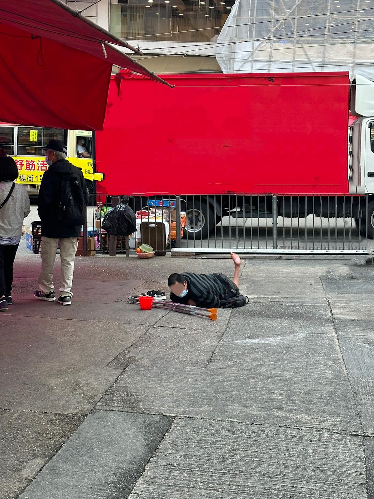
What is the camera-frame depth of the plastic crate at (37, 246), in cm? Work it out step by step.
Opposite edges: (37, 238), (36, 254)
Actual size across the view: about 30.4 cm
Apparent size = sqrt((37 - 36)^2 + (254 - 238)^2) = 16 px
Focal length: about 610 px
Distance = focal length * actual size / apparent size = 610 * 30.4 / 16 = 1159.0 cm
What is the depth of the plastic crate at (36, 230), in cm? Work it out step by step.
Opposite edges: (36, 220), (36, 238)
Actual size across the view: about 33.9 cm
Apparent size = 238 - 220 = 18 px
Distance = focal length * actual size / apparent size = 610 * 33.9 / 18 = 1148.8 cm
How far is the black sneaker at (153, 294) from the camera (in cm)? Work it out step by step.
Opposite edges: (140, 294), (165, 295)
Actual size across the view: about 31.1 cm
Apparent size = sqrt((165 - 140)^2 + (295 - 294)^2) = 25 px
Distance = focal length * actual size / apparent size = 610 * 31.1 / 25 = 758.8 cm
